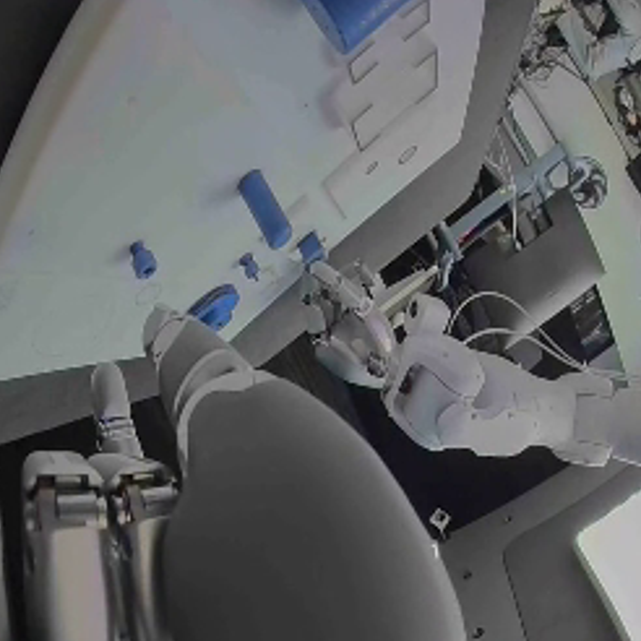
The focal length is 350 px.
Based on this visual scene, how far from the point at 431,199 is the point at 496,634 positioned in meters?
1.919

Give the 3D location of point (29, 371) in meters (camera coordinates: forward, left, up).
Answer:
(0.197, 0.211, -0.021)

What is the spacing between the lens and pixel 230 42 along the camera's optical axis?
0.131m

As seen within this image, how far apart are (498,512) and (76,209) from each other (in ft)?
9.419

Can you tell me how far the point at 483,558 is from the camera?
206.4 centimetres

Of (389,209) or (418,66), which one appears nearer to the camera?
(418,66)

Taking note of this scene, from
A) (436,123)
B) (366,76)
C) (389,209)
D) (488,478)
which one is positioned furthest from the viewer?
(488,478)

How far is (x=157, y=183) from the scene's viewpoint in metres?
0.151

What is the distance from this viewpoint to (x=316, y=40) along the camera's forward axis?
0.166 meters

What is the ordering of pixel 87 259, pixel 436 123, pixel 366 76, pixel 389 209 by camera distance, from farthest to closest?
pixel 389 209 → pixel 436 123 → pixel 366 76 → pixel 87 259

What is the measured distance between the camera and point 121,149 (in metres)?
0.120

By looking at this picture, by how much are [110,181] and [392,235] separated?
543 mm

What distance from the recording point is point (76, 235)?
13.2 cm

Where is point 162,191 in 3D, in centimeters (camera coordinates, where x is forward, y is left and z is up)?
(15.7, 7.2, 5.3)

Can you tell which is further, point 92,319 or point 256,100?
point 92,319

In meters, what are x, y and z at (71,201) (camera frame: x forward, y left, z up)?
(0.118, 0.096, 0.044)

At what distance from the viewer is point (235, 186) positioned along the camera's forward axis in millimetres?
199

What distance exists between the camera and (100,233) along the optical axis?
144 mm

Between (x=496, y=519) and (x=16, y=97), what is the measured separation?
9.407ft

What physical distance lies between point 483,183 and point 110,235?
286.9 centimetres

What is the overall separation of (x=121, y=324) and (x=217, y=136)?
6.29 inches

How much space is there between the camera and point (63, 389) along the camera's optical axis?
0.879 feet

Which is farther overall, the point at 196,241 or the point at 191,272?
the point at 191,272
